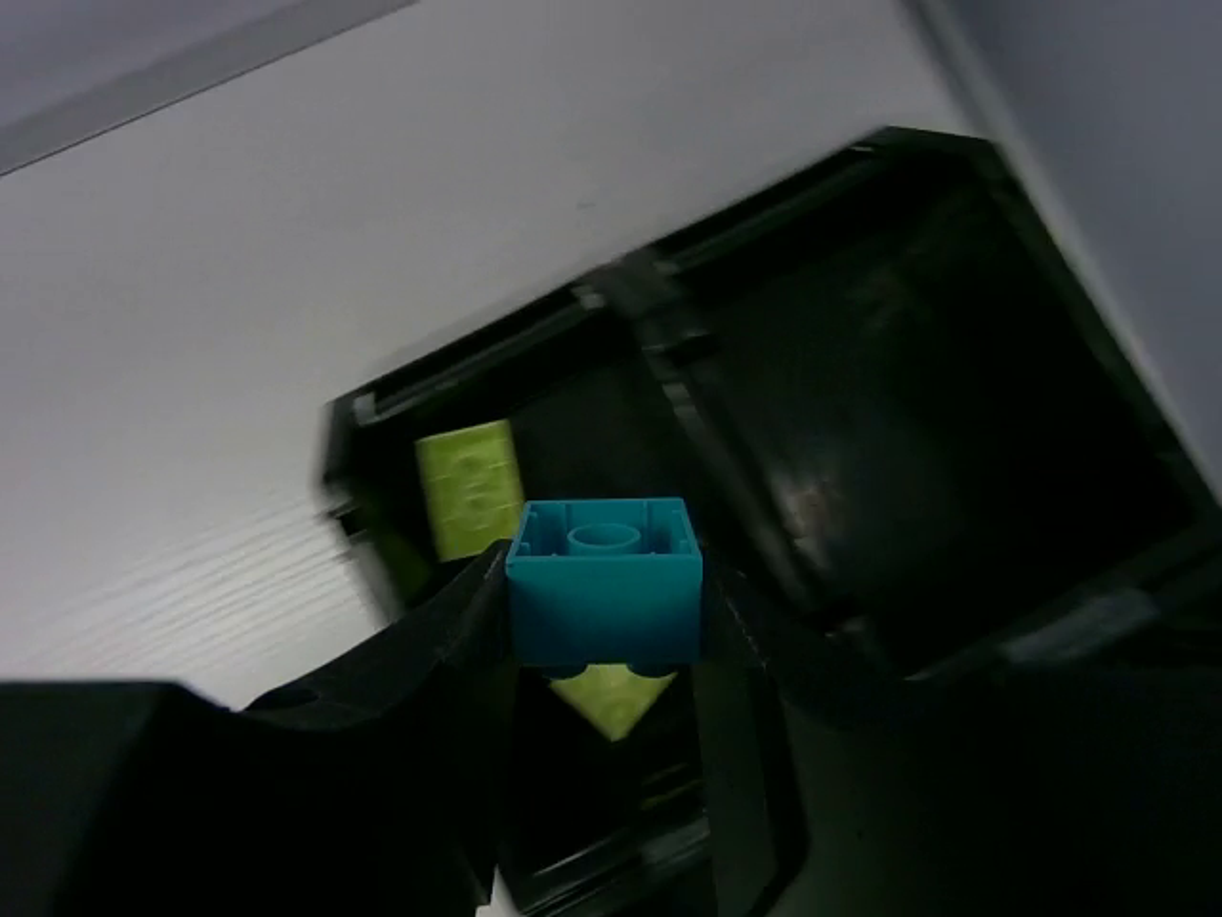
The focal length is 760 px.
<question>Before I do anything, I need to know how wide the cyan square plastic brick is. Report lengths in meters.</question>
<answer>about 0.031 meters</answer>
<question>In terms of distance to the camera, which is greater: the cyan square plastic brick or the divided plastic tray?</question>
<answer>the divided plastic tray</answer>
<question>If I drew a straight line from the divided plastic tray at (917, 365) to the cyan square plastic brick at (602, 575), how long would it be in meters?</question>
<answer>about 0.229 meters</answer>
